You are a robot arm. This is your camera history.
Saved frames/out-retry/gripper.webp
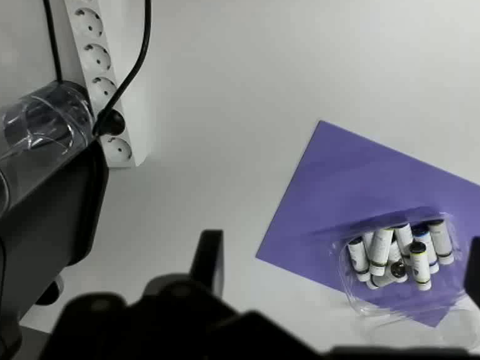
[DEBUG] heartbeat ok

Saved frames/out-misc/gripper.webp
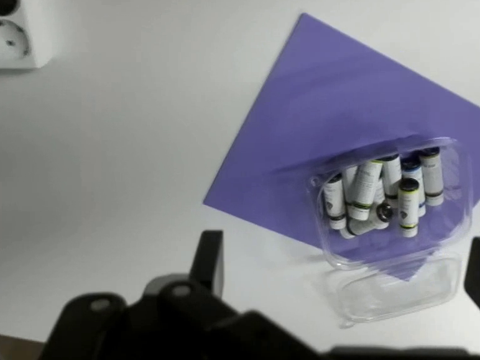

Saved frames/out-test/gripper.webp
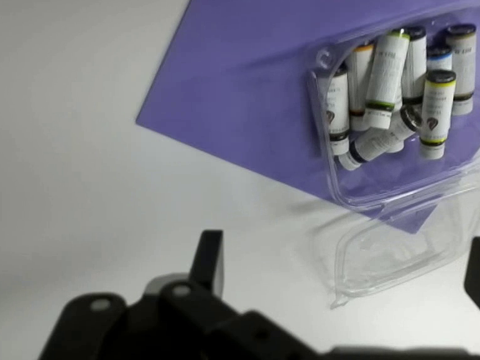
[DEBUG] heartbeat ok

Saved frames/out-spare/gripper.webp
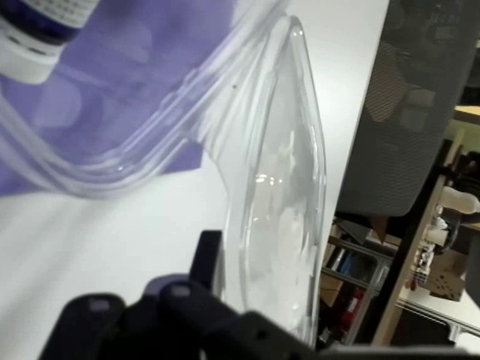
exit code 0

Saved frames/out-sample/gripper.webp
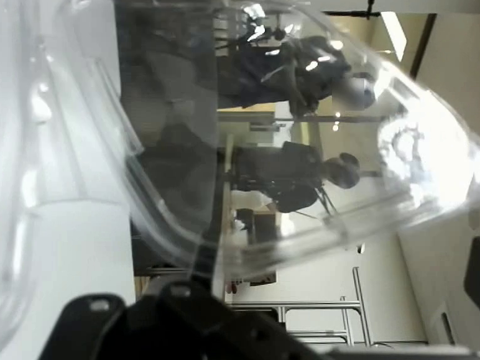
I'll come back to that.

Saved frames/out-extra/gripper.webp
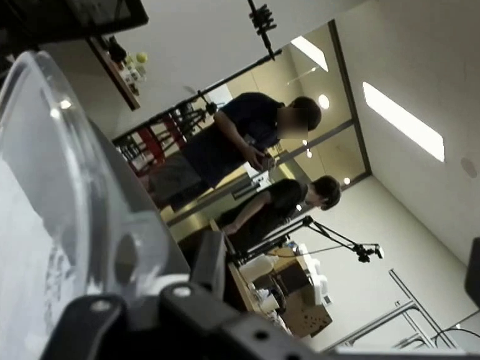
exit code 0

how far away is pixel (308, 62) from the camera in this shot Approximately 485.1 cm.
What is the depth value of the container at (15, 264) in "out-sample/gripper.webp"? Estimated at 27.9 cm.
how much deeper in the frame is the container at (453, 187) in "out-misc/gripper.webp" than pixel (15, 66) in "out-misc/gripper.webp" Around 9.9 cm, I think.
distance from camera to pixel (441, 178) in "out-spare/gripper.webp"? Roughly 173.7 cm.
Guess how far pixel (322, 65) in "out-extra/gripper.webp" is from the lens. 483.1 cm, roughly.
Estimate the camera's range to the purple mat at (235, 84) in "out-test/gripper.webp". The purple mat at (235, 84) in "out-test/gripper.webp" sits about 37.3 cm away.
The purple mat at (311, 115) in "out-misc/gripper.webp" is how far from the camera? Maybe 52.3 cm.
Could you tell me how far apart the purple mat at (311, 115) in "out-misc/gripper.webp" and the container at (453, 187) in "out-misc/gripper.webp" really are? It's about 21.5 cm.
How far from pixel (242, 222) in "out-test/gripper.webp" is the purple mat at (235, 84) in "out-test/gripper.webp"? Best guess: 13.4 cm.
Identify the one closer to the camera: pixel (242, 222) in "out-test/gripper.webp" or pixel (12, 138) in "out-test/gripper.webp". Pixel (12, 138) in "out-test/gripper.webp".
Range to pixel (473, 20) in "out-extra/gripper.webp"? Looks like 271.4 cm.
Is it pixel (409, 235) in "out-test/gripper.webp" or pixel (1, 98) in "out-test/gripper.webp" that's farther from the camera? I'd go with pixel (409, 235) in "out-test/gripper.webp".
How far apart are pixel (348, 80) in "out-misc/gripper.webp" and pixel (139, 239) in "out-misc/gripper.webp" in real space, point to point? Approximately 33.6 cm.
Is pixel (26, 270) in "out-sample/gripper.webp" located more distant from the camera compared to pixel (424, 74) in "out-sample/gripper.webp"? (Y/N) N.
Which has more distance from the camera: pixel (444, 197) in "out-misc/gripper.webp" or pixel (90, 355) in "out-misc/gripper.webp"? Pixel (444, 197) in "out-misc/gripper.webp".
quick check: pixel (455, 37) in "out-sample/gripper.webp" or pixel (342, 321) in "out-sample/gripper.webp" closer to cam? The closer one is pixel (342, 321) in "out-sample/gripper.webp".
